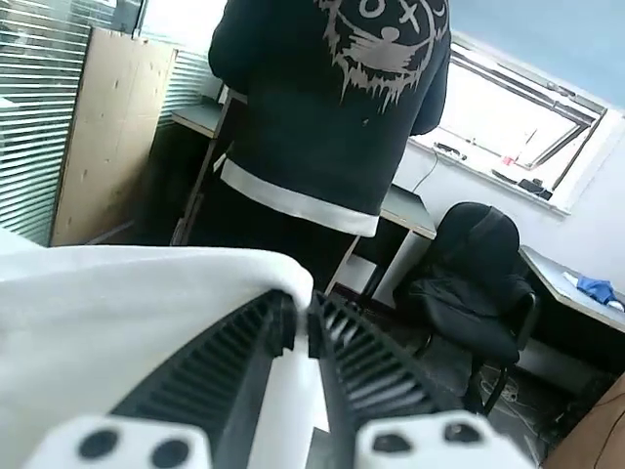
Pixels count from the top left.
The point at x=560, y=191 sits 2.20 m from the camera.
Of the point at x=354, y=419 and the point at x=534, y=189, the one sitting further away is the point at x=534, y=189.
The point at x=534, y=252 appears at a camera distance of 2.17 m.
Of the point at x=553, y=161 and the point at x=73, y=445, the one with the larger depth is the point at x=553, y=161.
From the lens, the point at x=30, y=83 is about 1.08 m away.
The point at x=534, y=252 and the point at x=553, y=161 are 0.46 m apart.
